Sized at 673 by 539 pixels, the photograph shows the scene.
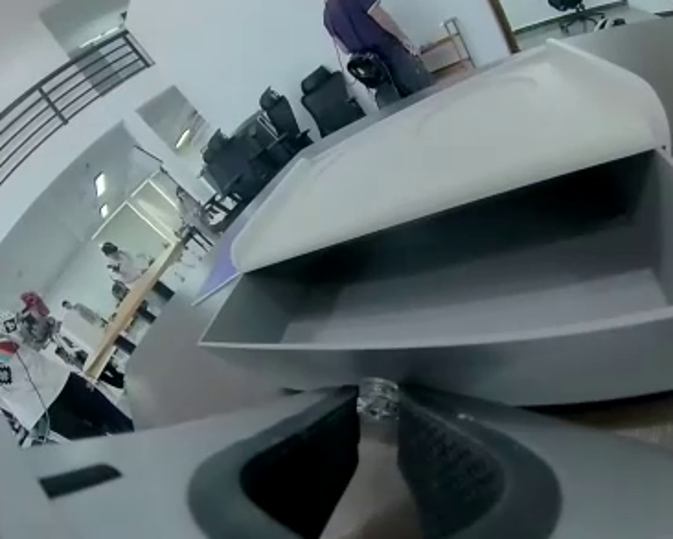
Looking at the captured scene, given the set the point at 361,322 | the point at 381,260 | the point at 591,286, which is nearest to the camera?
the point at 591,286

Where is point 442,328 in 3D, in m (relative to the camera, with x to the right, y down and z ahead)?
(0.051, 0.029, 0.128)

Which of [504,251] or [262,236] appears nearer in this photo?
[504,251]

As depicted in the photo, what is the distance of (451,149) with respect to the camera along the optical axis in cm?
12.4

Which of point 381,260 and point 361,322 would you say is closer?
point 361,322

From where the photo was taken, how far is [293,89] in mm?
2929

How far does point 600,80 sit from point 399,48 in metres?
1.95

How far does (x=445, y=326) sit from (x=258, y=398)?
0.17m

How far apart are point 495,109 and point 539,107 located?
0.091 ft

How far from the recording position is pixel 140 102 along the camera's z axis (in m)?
3.41

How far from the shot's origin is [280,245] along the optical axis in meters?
0.17

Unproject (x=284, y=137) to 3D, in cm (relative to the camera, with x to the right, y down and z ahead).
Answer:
(-53.9, -128.6, 256.4)

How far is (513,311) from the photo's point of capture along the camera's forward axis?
0.367ft

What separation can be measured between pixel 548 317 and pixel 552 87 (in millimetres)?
118

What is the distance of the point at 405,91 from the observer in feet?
5.29

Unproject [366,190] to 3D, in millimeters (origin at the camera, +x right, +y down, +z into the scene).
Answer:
(17, -45, 152)

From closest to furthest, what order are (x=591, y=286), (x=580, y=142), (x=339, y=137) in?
(x=580, y=142)
(x=591, y=286)
(x=339, y=137)

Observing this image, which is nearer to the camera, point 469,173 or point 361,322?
point 469,173

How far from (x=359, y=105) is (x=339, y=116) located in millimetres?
247

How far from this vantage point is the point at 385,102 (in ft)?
5.62

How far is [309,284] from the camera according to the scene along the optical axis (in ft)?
0.77

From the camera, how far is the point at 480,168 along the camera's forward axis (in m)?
0.10

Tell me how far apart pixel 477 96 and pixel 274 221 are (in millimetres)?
169
